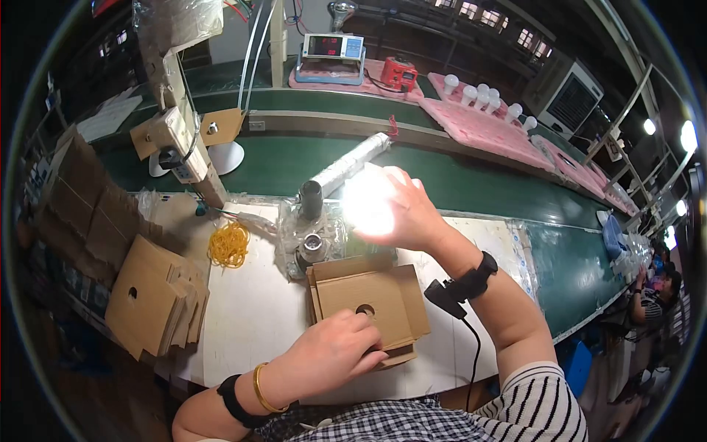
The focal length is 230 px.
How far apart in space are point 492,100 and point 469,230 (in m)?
0.731

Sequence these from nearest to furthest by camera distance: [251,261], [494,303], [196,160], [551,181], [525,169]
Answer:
[494,303]
[196,160]
[251,261]
[525,169]
[551,181]

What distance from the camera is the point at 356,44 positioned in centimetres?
61.9

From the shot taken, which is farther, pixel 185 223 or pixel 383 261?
pixel 185 223

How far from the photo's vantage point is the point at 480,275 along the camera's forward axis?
0.853 feet

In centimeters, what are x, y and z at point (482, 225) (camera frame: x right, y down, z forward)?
(32.4, 0.9, 54.5)

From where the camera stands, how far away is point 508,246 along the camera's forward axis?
0.531m

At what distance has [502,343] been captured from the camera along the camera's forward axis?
0.784 ft

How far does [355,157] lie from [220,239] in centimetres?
35.4

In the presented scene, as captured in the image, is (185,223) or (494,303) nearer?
(494,303)

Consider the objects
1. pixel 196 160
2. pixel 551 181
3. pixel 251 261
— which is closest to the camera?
pixel 196 160

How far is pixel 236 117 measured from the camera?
45.4 centimetres

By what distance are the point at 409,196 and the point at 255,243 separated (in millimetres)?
309

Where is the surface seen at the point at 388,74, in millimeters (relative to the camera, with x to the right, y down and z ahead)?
(105, -574, 741)

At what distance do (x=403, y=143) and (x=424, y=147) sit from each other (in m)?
0.070

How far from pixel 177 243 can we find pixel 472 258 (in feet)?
1.873

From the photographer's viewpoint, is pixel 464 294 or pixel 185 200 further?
pixel 185 200

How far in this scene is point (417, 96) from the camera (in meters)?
0.786

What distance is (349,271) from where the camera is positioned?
315 mm

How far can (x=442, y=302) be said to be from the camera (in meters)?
0.297

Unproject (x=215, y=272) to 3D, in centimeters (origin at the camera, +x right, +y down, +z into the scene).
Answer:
(-28.4, 10.0, 36.6)

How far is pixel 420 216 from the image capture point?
0.962 ft

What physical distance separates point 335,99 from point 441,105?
15.49 inches
